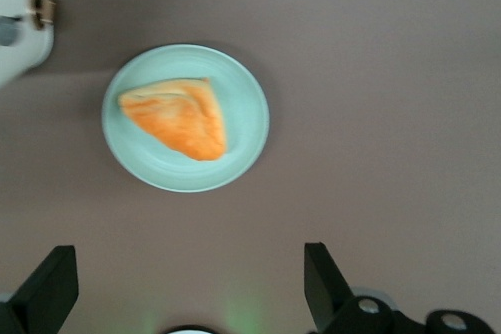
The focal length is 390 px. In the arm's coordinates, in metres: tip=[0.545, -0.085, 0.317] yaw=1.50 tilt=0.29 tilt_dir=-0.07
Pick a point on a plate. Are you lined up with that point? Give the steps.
Plate: pixel (129, 139)
Spot straight below the gripper: (209, 41)
Gap right in the picture ~ -0.106 m
Gap up in the picture ~ -0.120 m
Picture right, in the arm's axes = (cos(yaw), sin(yaw)) = (cos(1.50), sin(1.50)) = (0.071, 0.997)
Picture up, in the arm's axes = (-sin(yaw), cos(yaw)) = (-0.997, 0.071)
Move = gap right * picture right + gap up * picture up = -0.106 * (0.071, 0.997) + (-0.120) * (-0.997, 0.071) = (0.112, -0.114) m
Target = tip + move = (0.545, -0.085) + (0.112, -0.114) = (0.657, -0.199) m
Length of the move = sqrt(0.112**2 + (-0.114)**2) = 0.160 m
Lined up (within 0.02 m)? 0.160 >= 0.02, so no
